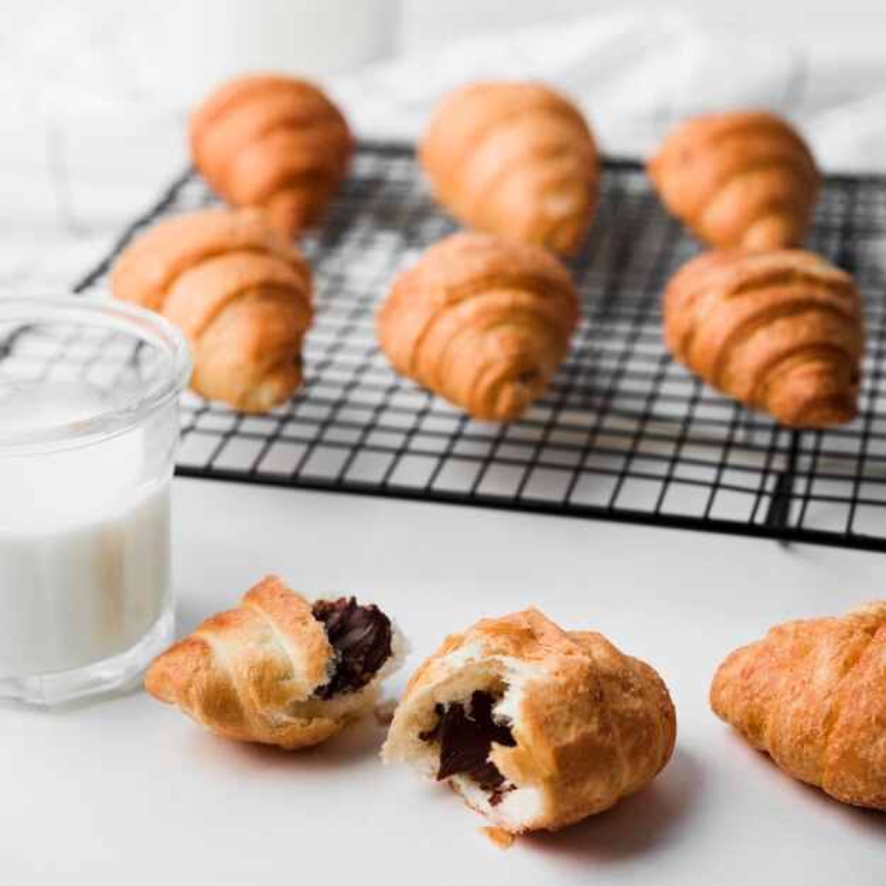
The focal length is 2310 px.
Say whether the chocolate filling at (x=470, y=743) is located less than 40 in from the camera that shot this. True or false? true
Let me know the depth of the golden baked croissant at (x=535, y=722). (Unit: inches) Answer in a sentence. It's about 23.7 in away.
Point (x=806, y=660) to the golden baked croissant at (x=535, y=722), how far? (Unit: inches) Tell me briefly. Approximately 3.2 in.
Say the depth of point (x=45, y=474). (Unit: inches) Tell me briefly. 25.8 in, roughly.
